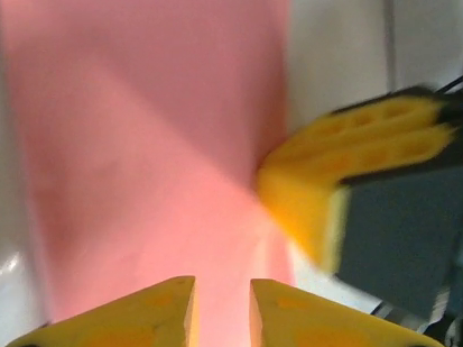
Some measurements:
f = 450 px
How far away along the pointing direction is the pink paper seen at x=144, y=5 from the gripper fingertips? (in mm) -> Looks like 55 millimetres.
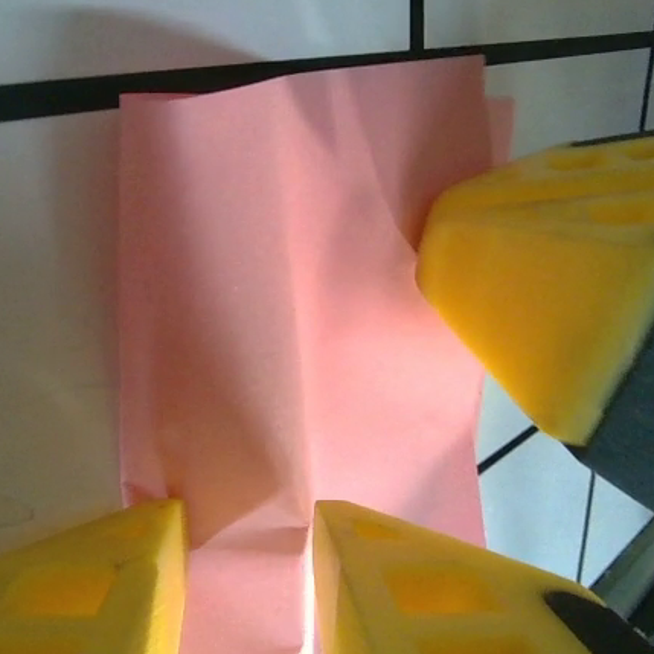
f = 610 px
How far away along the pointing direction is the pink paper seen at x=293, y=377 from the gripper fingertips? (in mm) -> Looks like 14 millimetres.
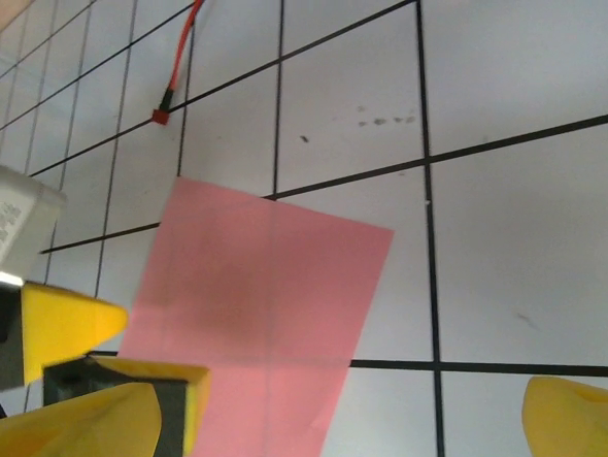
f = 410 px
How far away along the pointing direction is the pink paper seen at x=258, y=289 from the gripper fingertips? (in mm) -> Looks like 146 millimetres.
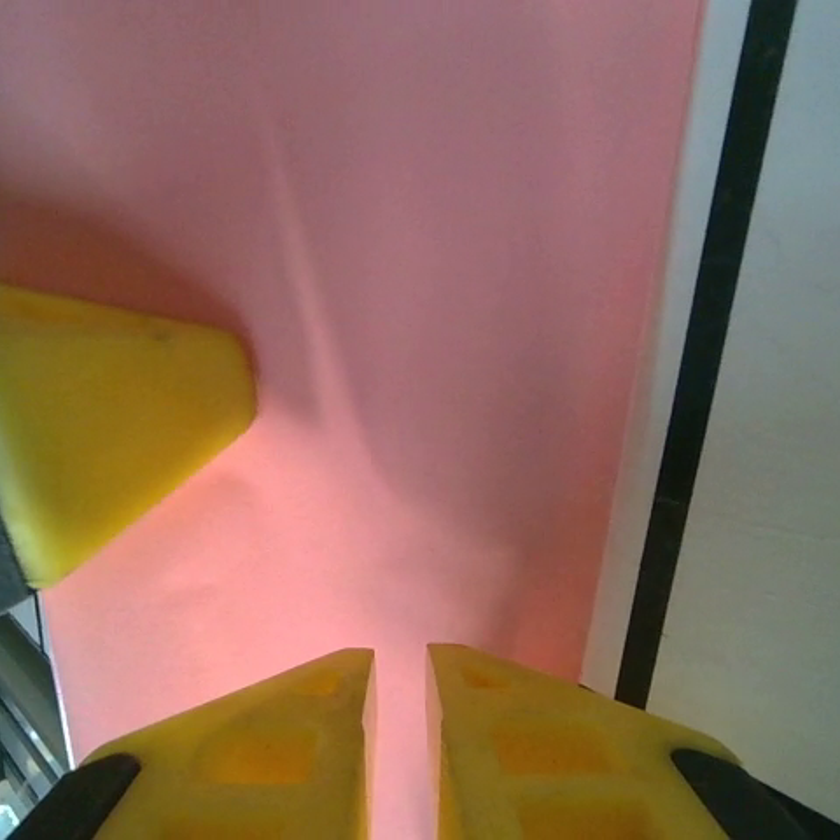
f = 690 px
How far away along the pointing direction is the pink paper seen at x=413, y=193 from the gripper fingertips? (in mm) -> Looks like 26 millimetres.
